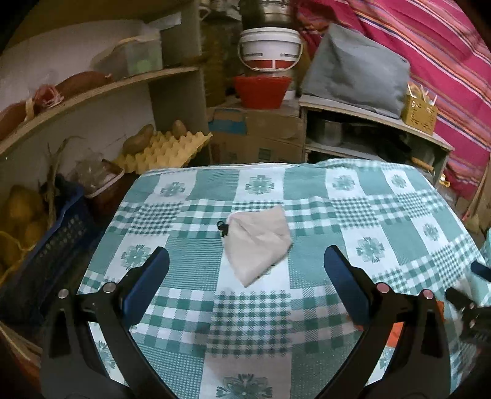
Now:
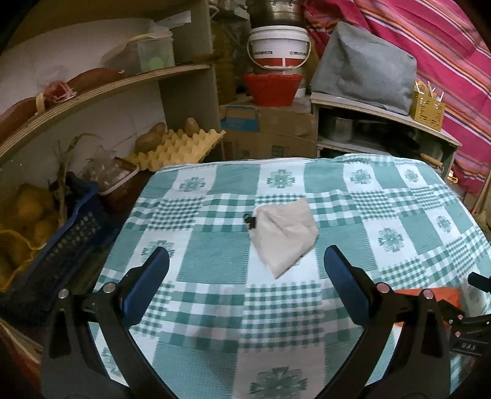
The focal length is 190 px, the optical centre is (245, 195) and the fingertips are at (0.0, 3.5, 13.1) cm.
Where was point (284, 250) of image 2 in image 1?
[253, 259]
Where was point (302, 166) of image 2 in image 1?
[282, 172]
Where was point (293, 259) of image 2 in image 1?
[263, 268]
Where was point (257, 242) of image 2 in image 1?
[228, 250]
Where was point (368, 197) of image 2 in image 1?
[349, 204]
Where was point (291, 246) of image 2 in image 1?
[260, 255]
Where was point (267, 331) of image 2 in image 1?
[234, 338]
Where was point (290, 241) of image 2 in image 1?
[260, 249]
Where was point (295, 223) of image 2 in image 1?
[266, 231]
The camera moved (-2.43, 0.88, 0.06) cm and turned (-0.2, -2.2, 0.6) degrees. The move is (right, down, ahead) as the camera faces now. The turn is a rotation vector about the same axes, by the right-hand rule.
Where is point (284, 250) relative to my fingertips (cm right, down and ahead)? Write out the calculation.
Same point in image 1: (253, 259)
Lens distortion: small
With the camera's turn undone = (253, 259) rotated by (0.2, 2.2, -0.6) degrees = (261, 258)
Parallax in x = 261 - 284 = -23 px
Pixels from centre = 261 - 245 = 16 px
Depth = (focal length * move right - pixels from centre * move ahead) / parallax = (190 * (-2.43) - 16 * 0.06) / (-23) = (-461.7 - 0.96) / (-23) = -462.66 / (-23) = 20.1 cm
Right of the camera ≈ 4.3 cm
Down from the camera ≈ 6.1 cm
Offset = (right, down, depth) - fingertips = (4.3, 6.1, 20.1) - (0.0, 3.5, 13.1) = (4.3, 2.6, 7.0) cm
Is that point where the fingertips would close? no
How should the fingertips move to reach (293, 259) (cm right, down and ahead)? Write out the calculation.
Same point in image 1: (263, 268)
Lens distortion: too large to triangulate
Depth by eye ≈ 19.2 cm
Right of the camera ≈ 5.1 cm
Down from the camera ≈ 6.9 cm
Offset = (right, down, depth) - fingertips = (5.1, 6.9, 19.2) - (0.0, 3.5, 13.1) = (5.1, 3.4, 6.1) cm
Is that point where the fingertips would close? no
